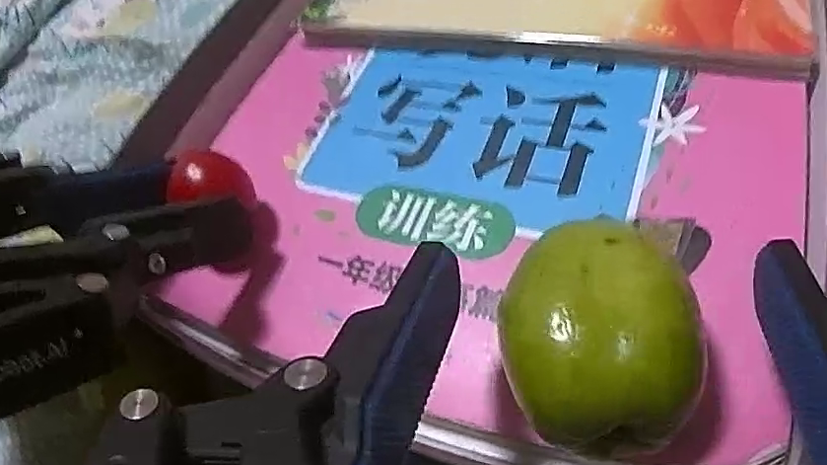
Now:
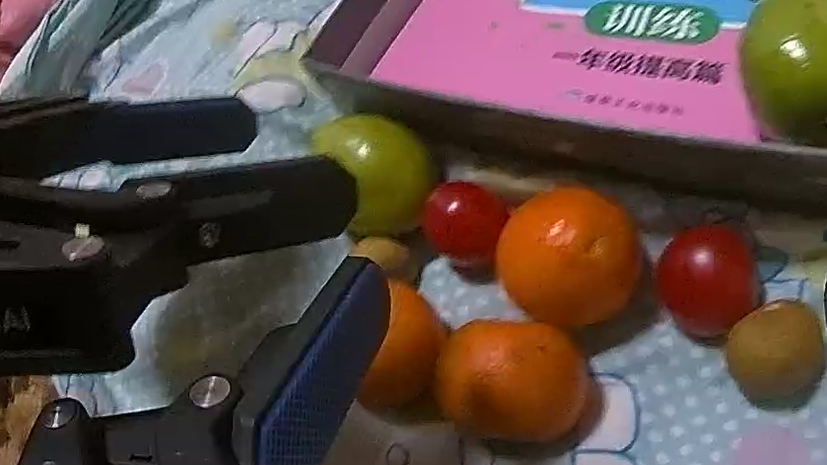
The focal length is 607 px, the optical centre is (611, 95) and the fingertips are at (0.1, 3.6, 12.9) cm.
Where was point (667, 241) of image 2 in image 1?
out of view
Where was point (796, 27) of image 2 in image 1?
[568, 293]
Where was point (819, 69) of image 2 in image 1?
[591, 366]
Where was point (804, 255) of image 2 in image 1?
out of view
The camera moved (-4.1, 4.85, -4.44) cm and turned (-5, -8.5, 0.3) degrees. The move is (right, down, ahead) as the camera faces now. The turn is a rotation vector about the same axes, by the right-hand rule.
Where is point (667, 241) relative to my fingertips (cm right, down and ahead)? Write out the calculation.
Same point in image 1: out of view, so can't triangulate
Depth ≈ 17.3 cm
Right of the camera = (x − centre x) × depth ÷ focal length = (667 − 611) × 17.3 ÷ 607 = 1.6 cm
Down from the camera = (y − centre y) × depth ÷ focal length = (241 − 95) × 17.3 ÷ 607 = 4.2 cm
Offset = (right, down, depth) − fingertips = (1.6, 4.2, 17.3) − (0.1, 3.6, 12.9) = (1.5, 0.6, 4.4) cm
Between the fingers? no
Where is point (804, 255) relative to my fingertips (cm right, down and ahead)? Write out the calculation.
Same point in image 1: out of view, so can't triangulate
Depth ≈ 16.0 cm
Right of the camera ≈ 5.4 cm
Down from the camera ≈ 4.5 cm
Offset = (right, down, depth) − fingertips = (5.4, 4.5, 16.0) − (0.1, 3.6, 12.9) = (5.3, 0.9, 3.1) cm
Between the fingers? no
